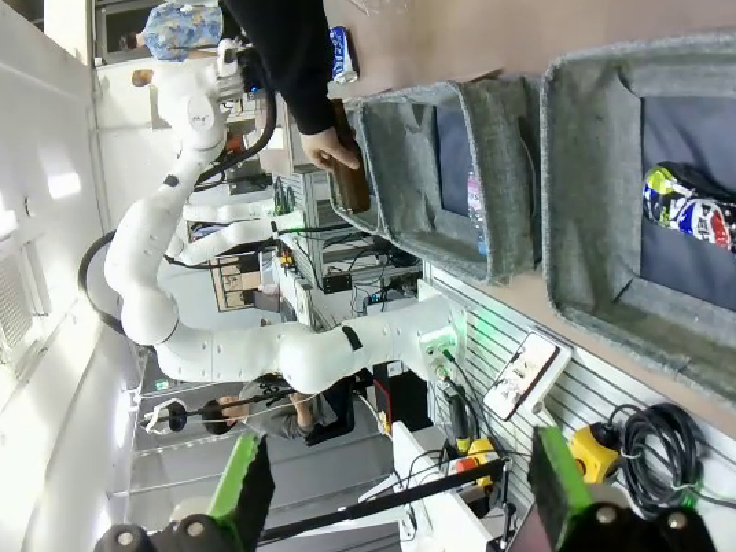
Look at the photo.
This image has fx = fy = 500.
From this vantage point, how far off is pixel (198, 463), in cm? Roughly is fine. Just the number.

389

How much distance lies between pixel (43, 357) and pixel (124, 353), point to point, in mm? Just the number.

2245

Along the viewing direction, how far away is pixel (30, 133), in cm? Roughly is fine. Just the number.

322

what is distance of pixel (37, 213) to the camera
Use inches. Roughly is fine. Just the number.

128

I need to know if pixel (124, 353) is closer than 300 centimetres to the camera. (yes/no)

No.

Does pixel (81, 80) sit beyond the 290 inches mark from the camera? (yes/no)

No.

